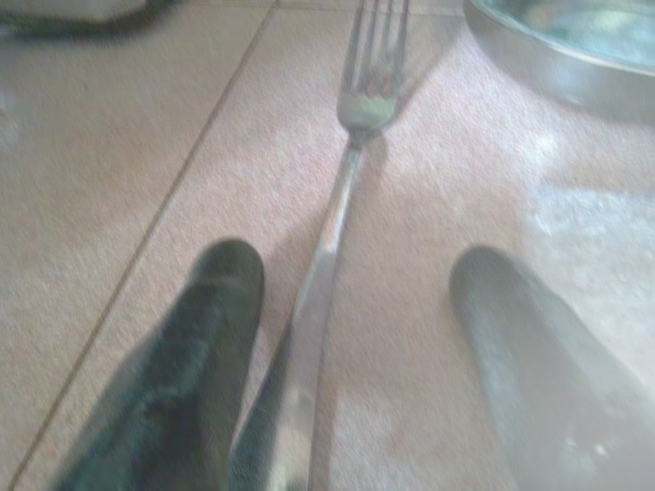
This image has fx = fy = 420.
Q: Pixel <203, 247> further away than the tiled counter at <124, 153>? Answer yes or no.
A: no
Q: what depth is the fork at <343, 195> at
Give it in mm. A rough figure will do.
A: 127 mm
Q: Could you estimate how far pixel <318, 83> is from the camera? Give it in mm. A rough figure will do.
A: 164 mm
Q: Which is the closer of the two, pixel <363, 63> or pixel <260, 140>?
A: pixel <260, 140>
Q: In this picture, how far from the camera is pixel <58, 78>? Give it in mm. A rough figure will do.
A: 174 mm
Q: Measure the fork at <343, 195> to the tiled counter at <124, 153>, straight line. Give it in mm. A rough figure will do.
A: 80 mm
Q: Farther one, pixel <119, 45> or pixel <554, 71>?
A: pixel <119, 45>
